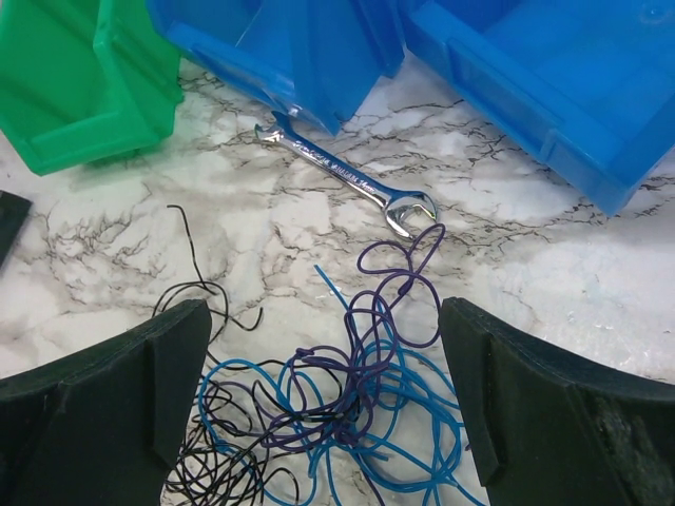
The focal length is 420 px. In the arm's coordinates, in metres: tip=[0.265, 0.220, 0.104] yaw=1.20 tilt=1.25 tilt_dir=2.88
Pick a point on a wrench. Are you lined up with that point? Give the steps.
Wrench: pixel (397, 205)
Where the gripper would land if lowered vertically: (380, 342)
Error right in the image ≈ 0.014 m
Error up in the image ≈ 0.080 m
Image right, in the arm's axes = (cos(yaw), sin(yaw)) = (cos(1.20), sin(1.20)) = (0.362, 0.932)
Image up, in the arm's axes = (-sin(yaw), cos(yaw)) = (-0.932, 0.362)
Move = error right × image right + error up × image up = 0.014 × (0.362, 0.932) + 0.080 × (-0.932, 0.362) = (-0.069, 0.042) m
New position = tip + move = (0.265, 0.220) + (-0.069, 0.042) = (0.196, 0.262) m
Length of the move = √((-0.069)² + 0.042²) = 0.081 m
Lined up (within 0.02 m)? 0.081 ≥ 0.02, so no
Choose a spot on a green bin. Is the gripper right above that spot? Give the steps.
Green bin: pixel (90, 92)
Where the gripper would land if lowered vertically: (380, 342)
Error right in the image ≈ -0.260 m
Error up in the image ≈ 0.241 m
Image right, in the arm's axes = (cos(yaw), sin(yaw)) = (cos(1.20), sin(1.20)) = (0.362, 0.932)
Image up, in the arm's axes = (-sin(yaw), cos(yaw)) = (-0.932, 0.362)
Move = error right × image right + error up × image up = -0.260 × (0.362, 0.932) + 0.241 × (-0.932, 0.362) = (-0.319, -0.155) m
New position = tip + move = (0.265, 0.220) + (-0.319, -0.155) = (-0.054, 0.065) m
Length of the move = √((-0.319)² + (-0.155)²) = 0.355 m
Lined up (within 0.02 m)? 0.355 ≥ 0.02, so no
